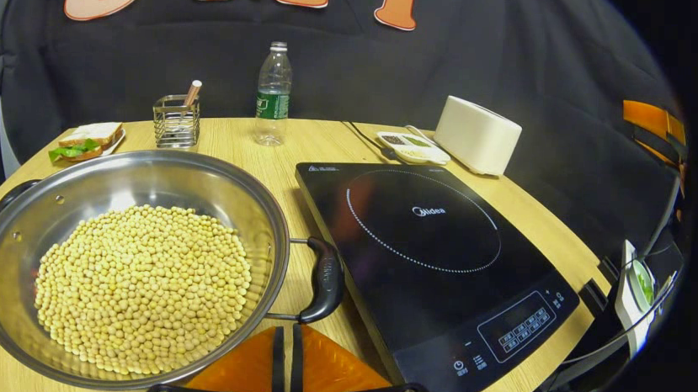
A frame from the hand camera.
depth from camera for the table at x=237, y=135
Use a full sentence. The distance from the camera to the table at x=237, y=135 is 534 mm.
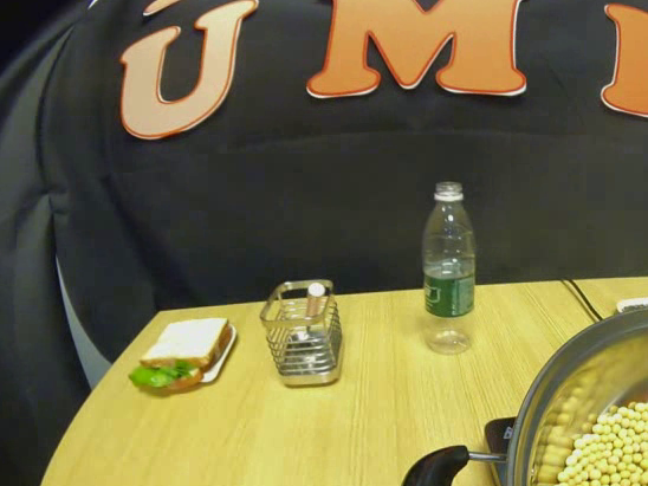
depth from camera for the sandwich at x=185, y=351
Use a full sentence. The distance from the camera to the sandwich at x=185, y=351 is 467 mm.
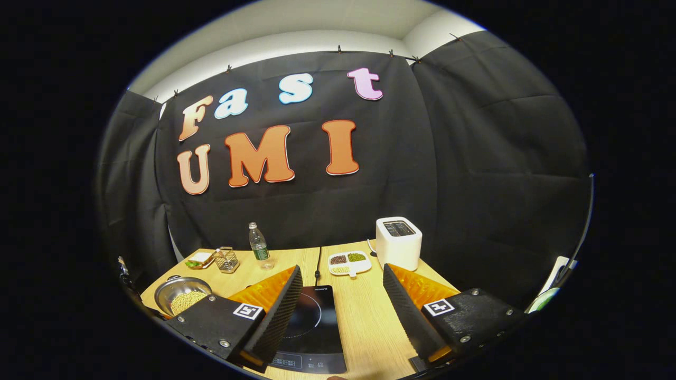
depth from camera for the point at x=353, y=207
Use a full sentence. The distance from the camera to the point at x=353, y=207 is 873 mm.
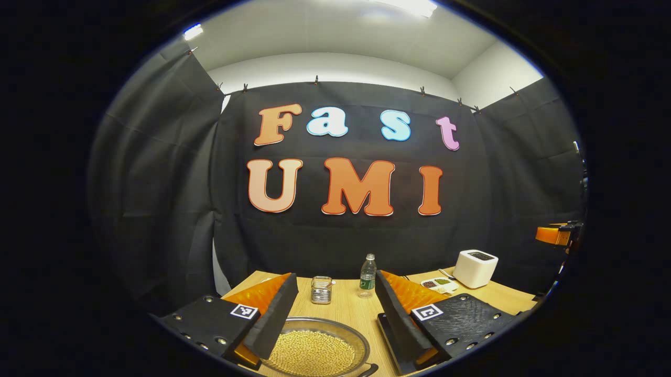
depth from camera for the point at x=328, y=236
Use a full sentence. The distance from the camera to the point at x=328, y=236 is 850 mm.
